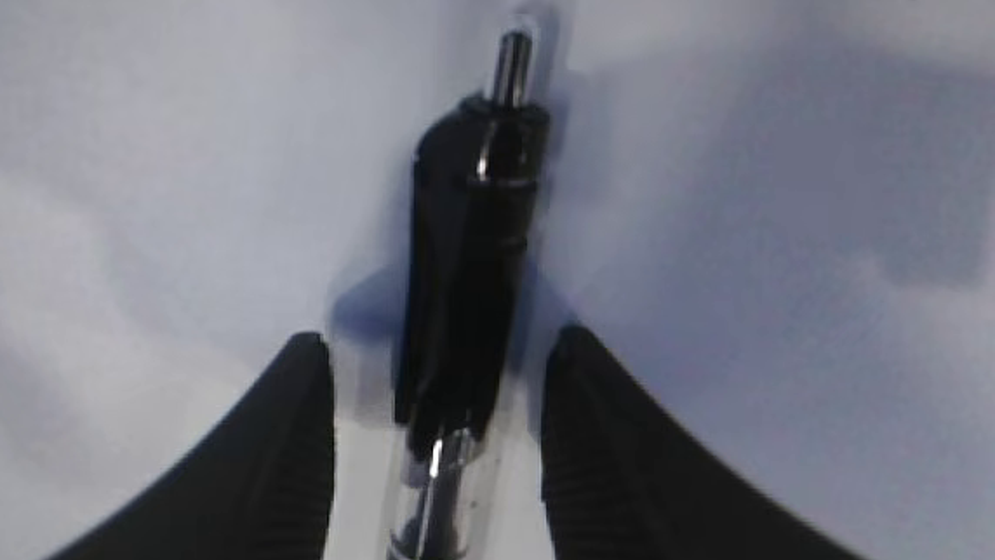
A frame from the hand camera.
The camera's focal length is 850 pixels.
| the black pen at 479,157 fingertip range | 3 centimetres |
